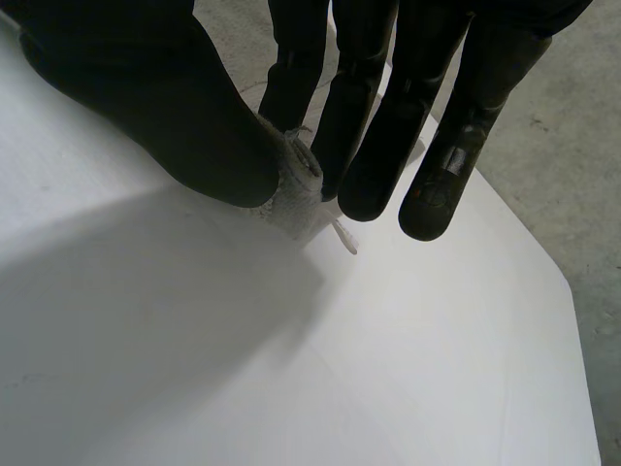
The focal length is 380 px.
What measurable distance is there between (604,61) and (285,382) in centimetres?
60.3

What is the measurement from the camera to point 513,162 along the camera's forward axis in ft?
1.960

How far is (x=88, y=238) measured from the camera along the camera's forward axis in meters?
0.141

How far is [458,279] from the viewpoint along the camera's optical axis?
12.99 inches

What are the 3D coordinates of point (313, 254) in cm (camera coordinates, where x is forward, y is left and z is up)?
(22.1, -0.4, -1.4)

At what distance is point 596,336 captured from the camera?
0.624m

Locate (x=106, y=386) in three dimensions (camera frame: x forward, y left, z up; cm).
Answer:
(11.8, 6.3, -4.9)

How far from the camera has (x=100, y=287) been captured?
0.134 meters

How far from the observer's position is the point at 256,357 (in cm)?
15.8

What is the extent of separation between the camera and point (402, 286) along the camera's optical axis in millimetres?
263

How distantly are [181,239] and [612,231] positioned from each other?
2.119 ft

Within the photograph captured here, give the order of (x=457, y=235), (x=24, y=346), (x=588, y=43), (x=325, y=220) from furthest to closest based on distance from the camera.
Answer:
1. (x=588, y=43)
2. (x=457, y=235)
3. (x=325, y=220)
4. (x=24, y=346)

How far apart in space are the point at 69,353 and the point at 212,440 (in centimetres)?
5.4

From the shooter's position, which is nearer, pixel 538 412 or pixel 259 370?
pixel 259 370

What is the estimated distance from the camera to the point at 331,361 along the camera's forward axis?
0.183 m

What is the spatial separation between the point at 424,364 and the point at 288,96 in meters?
0.176

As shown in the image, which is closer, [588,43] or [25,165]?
[25,165]

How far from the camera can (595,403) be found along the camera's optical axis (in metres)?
0.662

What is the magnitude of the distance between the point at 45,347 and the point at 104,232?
0.047 metres

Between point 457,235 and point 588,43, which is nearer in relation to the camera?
point 457,235

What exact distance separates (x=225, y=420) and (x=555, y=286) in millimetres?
553

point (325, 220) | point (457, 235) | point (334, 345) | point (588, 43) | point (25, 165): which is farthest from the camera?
point (588, 43)

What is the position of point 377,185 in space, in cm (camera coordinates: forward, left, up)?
(13.0, -2.4, 1.5)
